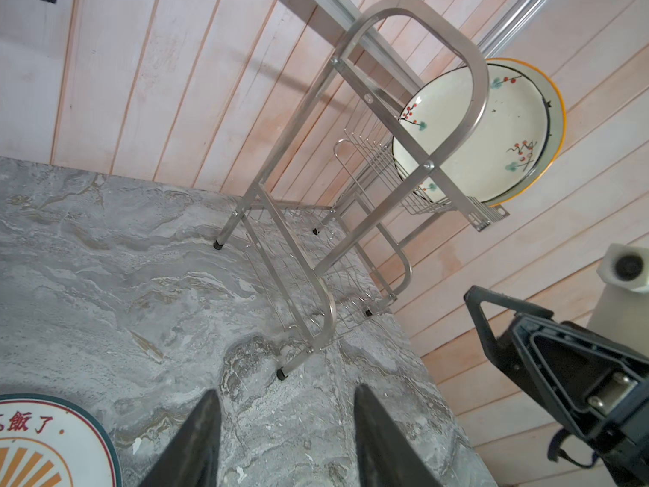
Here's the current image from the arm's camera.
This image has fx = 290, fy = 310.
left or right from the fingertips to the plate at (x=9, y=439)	Left.
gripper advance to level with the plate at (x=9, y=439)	0.082 metres.
